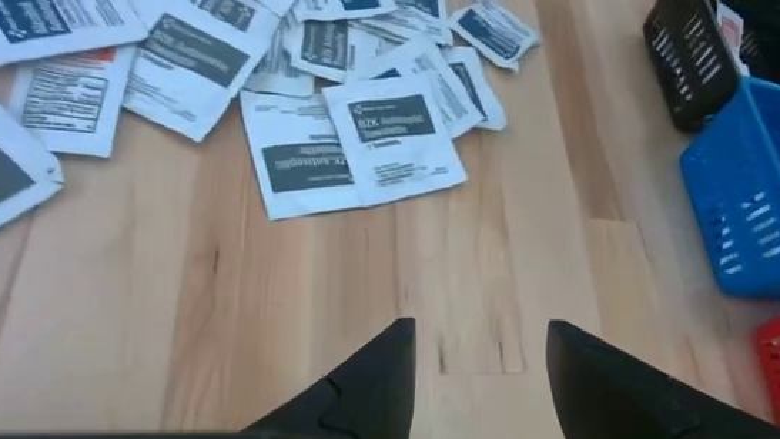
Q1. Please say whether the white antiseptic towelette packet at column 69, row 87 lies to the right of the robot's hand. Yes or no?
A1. no

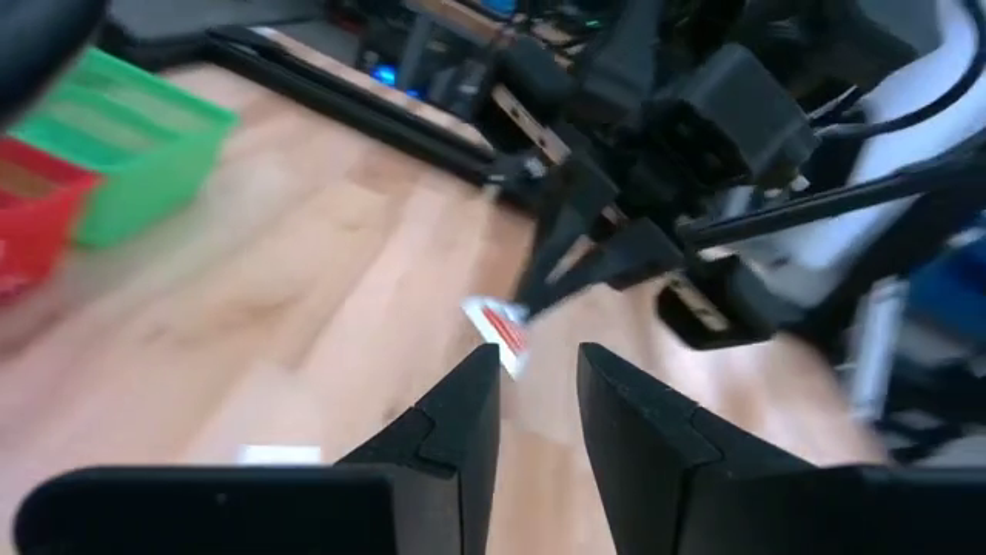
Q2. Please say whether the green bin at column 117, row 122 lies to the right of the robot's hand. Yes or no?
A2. no

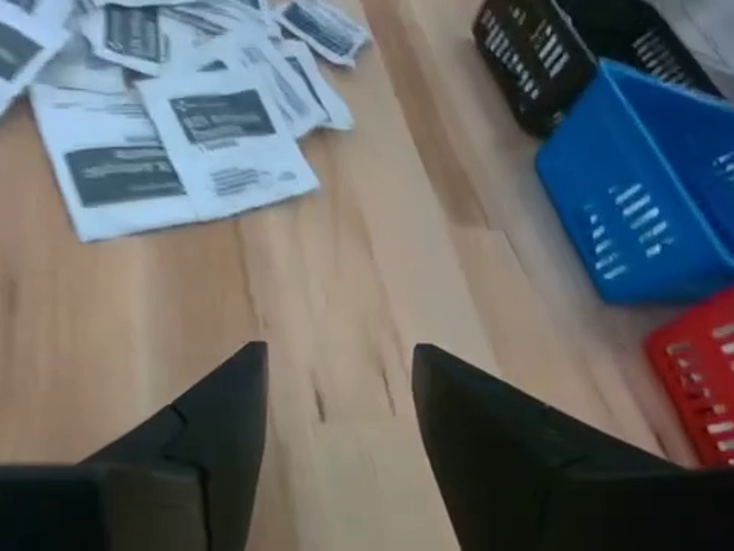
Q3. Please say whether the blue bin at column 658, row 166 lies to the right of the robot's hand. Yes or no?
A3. yes

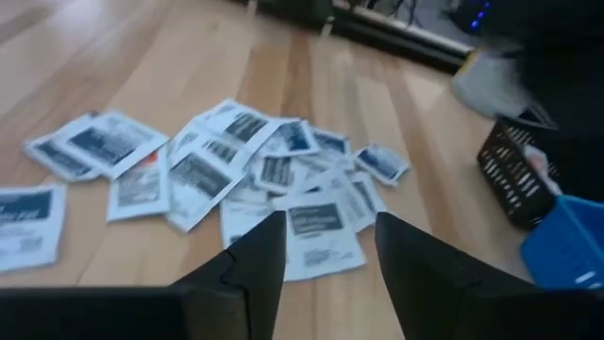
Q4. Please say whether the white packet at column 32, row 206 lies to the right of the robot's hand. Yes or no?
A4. no

